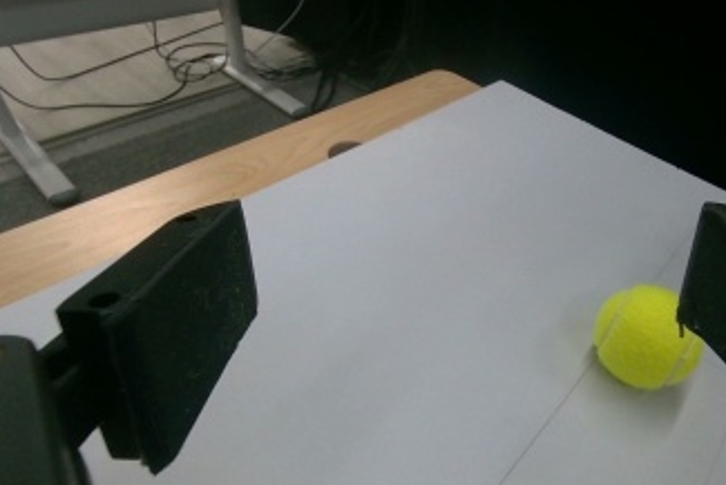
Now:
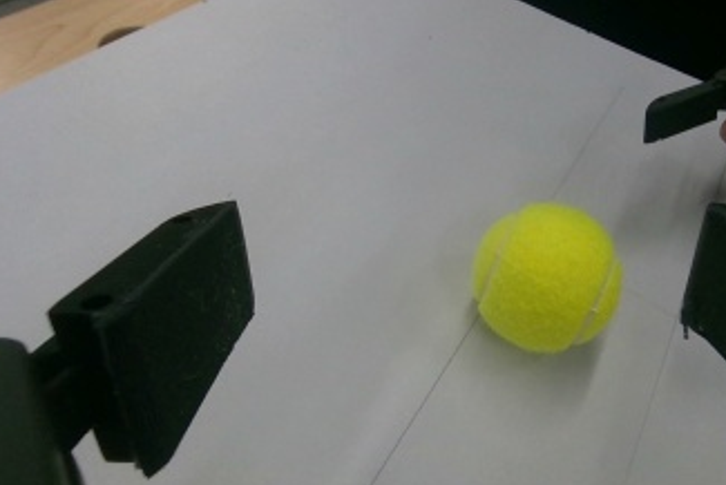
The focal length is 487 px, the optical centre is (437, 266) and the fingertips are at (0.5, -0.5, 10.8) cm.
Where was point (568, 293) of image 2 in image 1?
[666, 342]
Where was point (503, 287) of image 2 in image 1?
[620, 334]
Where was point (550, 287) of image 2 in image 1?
[654, 336]
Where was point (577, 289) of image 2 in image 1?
[672, 340]
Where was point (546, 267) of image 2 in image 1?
[651, 323]
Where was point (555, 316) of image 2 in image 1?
[656, 356]
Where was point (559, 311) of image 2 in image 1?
[659, 354]
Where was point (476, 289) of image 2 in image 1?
[598, 337]
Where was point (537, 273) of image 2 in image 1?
[645, 327]
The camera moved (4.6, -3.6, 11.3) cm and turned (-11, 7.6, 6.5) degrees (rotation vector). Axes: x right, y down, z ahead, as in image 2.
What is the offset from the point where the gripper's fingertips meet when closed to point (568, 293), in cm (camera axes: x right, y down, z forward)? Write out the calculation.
In image 1: (666, 342)
Lens distortion: small
Corrected for the turn = (666, 342) rotated by (11, -7.6, -6.5) degrees = (592, 225)
Disparity in y = 225 - 293 = -68 px
Pixels from centre = 225 - 266 = -41 px
Depth = (focal length * move down - pixels from centre * move ahead) / disparity = (487 * (-3.6) - (-41) * 11.3) / (-68) = (-1753.2 - (-463.3)) / (-68) = -1289.9 / (-68) = 19.0 cm
Right of the camera = (x - centre x) * depth / focal length = (568 - 437) * 19.0 / 487 = 5.1 cm
Down from the camera = (y - centre y) * depth / focal length = (293 - 266) * 19.0 / 487 = 1.1 cm
From the fingertips = (right, down, depth) - fingertips = (5.1, 1.1, 19.0) - (0.5, -0.5, 10.8) = (4.6, 1.6, 8.2) cm
If I closed now, would that point be between the fingertips? no
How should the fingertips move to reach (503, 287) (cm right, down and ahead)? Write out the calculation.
In image 1: (620, 334)
Lens distortion: small
Corrected for the turn = (620, 334) rotated by (11, -7.6, -6.5) degrees = (550, 223)
Disparity in y = 223 - 287 = -64 px
Pixels from centre = 223 - 266 = -43 px
Depth = (focal length * move down - pixels from centre * move ahead) / disparity = (487 * (-3.6) - (-43) * 11.3) / (-64) = (-1753.2 - (-485.9)) / (-64) = -1267.3 / (-64) = 19.8 cm
Right of the camera = (x - centre x) * depth / focal length = (503 - 437) * 19.8 / 487 = 2.7 cm
Down from the camera = (y - centre y) * depth / focal length = (287 - 266) * 19.8 / 487 = 0.9 cm
From the fingertips = (right, down, depth) - fingertips = (2.7, 0.9, 19.8) - (0.5, -0.5, 10.8) = (2.2, 1.4, 9.0) cm
If I closed now, would that point be between the fingertips? no
